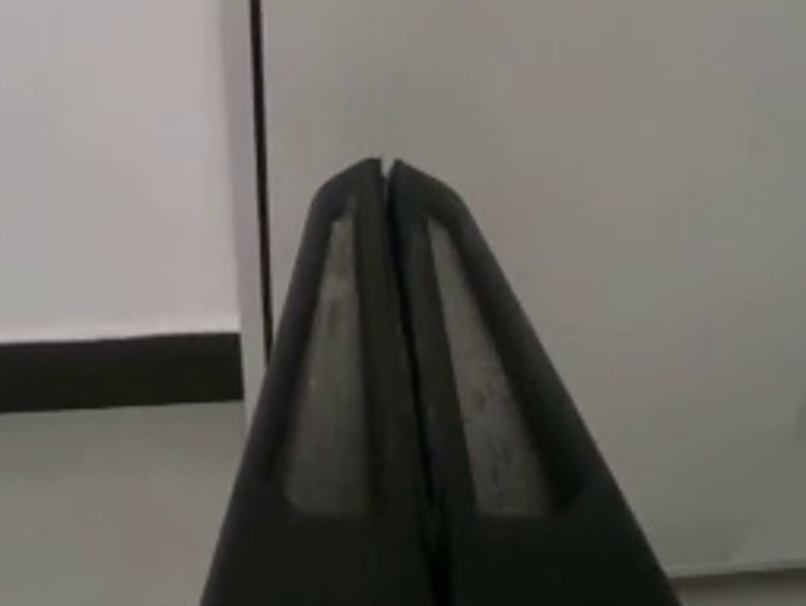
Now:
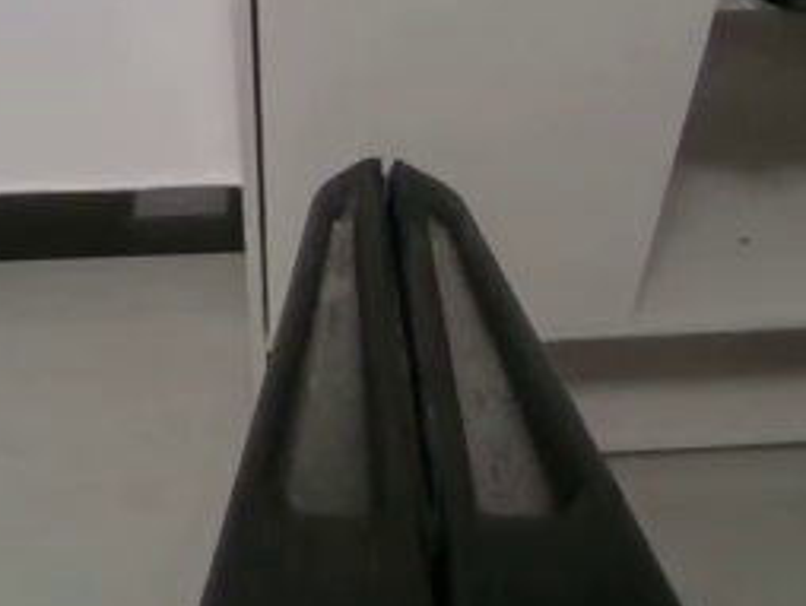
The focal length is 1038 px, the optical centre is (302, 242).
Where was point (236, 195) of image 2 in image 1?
[234, 341]
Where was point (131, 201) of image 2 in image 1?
[114, 350]
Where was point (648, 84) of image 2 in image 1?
[788, 309]
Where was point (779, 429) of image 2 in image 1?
out of view
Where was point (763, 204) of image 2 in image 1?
out of view
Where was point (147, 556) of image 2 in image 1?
out of view
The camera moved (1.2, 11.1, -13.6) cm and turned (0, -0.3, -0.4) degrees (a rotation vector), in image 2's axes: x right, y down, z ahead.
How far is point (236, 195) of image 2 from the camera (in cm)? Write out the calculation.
In image 1: (234, 341)
Lens distortion: small
With the camera's turn undone = (234, 341) rotated by (0, 0.3, 0.4) degrees = (239, 341)
Disparity in y = 341 - 195 = 146 px
Pixels from centre = 341 - 242 = 99 px
Depth = (focal length · move down - pixels from centre · move ahead) / disparity = (1038 · 11.1 - 99 · (-13.6)) / 146 = (11521.8 - (-1346.4)) / 146 = 12868.2 / 146 = 88.1 cm
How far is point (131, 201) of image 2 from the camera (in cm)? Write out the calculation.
In image 1: (114, 350)
Lens distortion: small
With the camera's turn undone = (114, 350) rotated by (0, 0.3, 0.4) degrees = (119, 349)
Disparity in y = 349 - 201 = 148 px
Pixels from centre = 349 - 242 = 107 px
Depth = (focal length · move down - pixels from centre · move ahead) / disparity = (1038 · 11.1 - 107 · (-13.6)) / 148 = (11521.8 - (-1455.2)) / 148 = 12977 / 148 = 87.7 cm
